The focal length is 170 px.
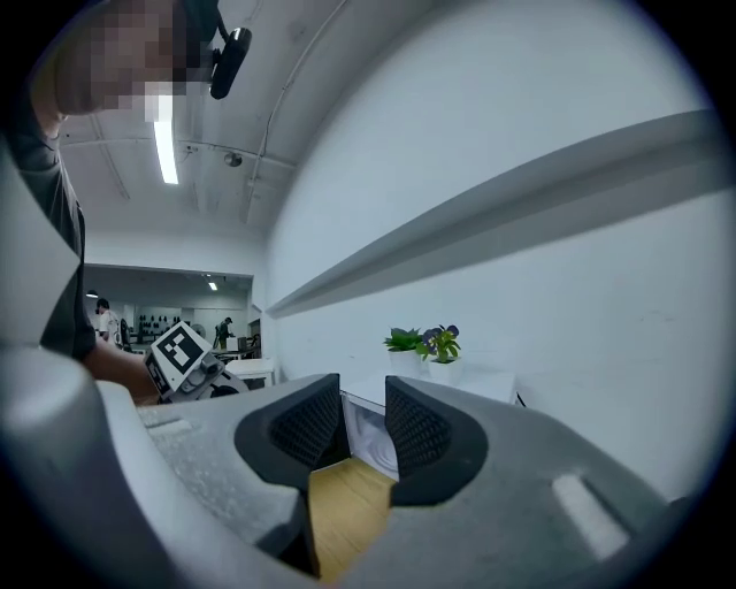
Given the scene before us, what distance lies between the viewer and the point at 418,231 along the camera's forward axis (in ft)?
1.964

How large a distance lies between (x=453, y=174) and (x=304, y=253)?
1.098m

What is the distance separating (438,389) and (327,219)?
1.052 metres

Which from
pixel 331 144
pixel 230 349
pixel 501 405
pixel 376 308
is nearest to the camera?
pixel 501 405

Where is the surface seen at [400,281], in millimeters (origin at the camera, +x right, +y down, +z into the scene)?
(145, -44, 745)

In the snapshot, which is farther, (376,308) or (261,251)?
(261,251)

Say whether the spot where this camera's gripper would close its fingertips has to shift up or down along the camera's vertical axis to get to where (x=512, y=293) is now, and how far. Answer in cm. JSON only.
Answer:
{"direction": "up", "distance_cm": 4.5}

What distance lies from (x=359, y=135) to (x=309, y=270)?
2.901 feet

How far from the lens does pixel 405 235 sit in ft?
2.035

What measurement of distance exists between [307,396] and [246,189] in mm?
3066

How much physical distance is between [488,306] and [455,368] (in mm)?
226

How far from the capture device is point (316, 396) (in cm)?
8.1

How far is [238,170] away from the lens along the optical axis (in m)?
1.706

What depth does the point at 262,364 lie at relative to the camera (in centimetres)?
177.7

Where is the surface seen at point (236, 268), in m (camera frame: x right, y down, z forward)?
(-2.181, -0.378, 2.486)

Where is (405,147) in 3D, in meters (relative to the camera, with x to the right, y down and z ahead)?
(0.143, -0.540, 0.537)

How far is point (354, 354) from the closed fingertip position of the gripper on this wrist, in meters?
0.923

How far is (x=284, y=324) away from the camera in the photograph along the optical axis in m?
2.115

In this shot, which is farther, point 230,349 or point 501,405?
point 230,349

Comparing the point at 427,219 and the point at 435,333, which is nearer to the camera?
the point at 435,333

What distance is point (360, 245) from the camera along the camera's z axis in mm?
714

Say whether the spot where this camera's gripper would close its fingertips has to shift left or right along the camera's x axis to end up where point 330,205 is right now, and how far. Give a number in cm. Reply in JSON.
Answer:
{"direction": "left", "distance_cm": 21.0}

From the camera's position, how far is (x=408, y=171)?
0.526m

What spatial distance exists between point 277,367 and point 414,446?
9.634 ft

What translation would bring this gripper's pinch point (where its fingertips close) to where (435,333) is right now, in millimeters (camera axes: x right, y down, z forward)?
(189, 59, 335)

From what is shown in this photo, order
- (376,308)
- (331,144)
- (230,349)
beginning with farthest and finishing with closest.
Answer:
(230,349), (331,144), (376,308)

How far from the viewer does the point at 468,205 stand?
0.441m
